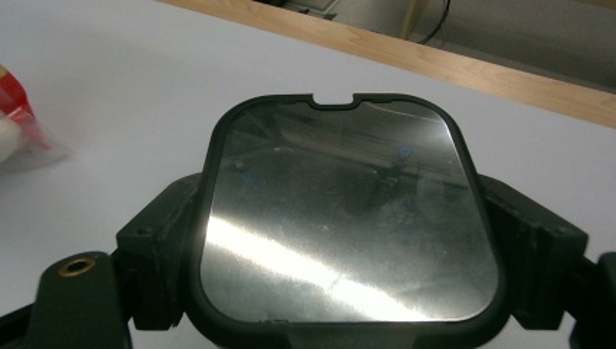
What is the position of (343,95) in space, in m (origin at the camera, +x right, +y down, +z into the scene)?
(0.029, -0.063, 0.253)

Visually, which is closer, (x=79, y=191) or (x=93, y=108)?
(x=79, y=191)

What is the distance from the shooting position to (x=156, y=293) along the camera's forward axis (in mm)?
67

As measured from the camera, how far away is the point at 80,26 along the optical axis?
1.012 feet

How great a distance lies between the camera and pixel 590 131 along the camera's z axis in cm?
23.0

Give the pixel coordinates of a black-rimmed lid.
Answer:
(347,218)

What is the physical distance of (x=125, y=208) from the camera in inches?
7.64

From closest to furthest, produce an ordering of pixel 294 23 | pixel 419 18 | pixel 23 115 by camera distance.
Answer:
pixel 23 115, pixel 294 23, pixel 419 18

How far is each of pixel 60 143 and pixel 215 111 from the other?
110mm

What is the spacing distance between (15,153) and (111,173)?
0.178ft

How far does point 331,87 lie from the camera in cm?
25.8

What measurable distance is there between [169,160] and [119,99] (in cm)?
8.1

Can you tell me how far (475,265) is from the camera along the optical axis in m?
0.073

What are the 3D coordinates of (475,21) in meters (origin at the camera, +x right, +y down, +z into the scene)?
(0.803, -0.730, 1.495)

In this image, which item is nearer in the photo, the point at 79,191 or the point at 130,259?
the point at 130,259

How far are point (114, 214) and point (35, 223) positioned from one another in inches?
1.79

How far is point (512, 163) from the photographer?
0.213 metres

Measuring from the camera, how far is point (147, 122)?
0.235m
